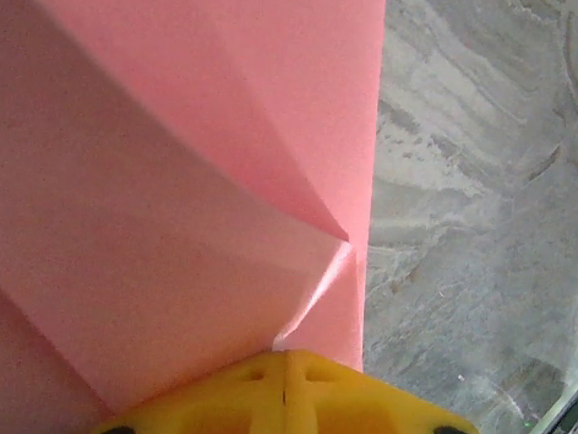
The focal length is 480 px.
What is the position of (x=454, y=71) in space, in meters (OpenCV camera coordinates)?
(0.036, -0.031, 0.103)

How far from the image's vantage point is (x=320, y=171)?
8.1cm

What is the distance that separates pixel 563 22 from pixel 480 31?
1.92 inches

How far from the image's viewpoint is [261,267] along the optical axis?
7.8cm

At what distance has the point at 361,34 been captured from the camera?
77mm

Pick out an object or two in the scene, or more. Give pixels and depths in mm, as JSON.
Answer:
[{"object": "paper", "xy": [244, 123], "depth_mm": 66}]

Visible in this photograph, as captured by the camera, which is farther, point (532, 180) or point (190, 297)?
point (532, 180)

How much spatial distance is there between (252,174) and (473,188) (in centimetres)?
8.2

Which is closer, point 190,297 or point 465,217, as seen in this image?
point 190,297

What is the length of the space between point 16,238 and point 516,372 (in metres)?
0.25

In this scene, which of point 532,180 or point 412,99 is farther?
point 532,180

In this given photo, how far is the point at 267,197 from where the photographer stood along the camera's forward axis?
74 millimetres

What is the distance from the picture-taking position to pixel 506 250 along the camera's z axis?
16.8 cm

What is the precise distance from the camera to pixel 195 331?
0.07 m

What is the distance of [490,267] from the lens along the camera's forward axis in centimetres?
16.2

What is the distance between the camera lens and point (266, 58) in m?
0.07

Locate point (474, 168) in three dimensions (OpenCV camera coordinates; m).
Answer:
(0.048, -0.013, 0.126)

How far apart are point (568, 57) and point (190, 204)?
0.14 meters
